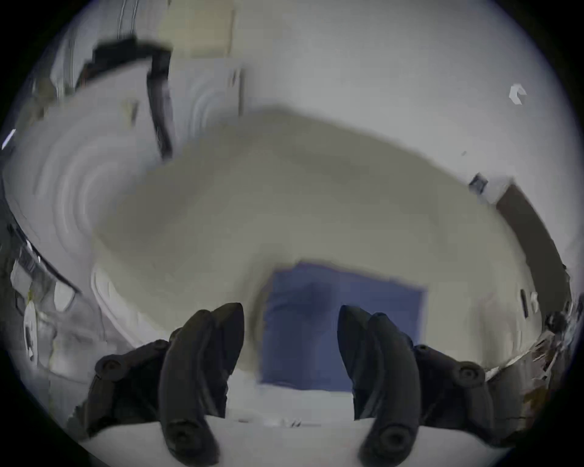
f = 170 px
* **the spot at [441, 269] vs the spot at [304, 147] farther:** spot at [304, 147]
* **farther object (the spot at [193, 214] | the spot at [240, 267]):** spot at [193, 214]
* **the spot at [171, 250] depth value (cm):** 27.1
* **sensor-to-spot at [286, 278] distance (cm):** 26.5
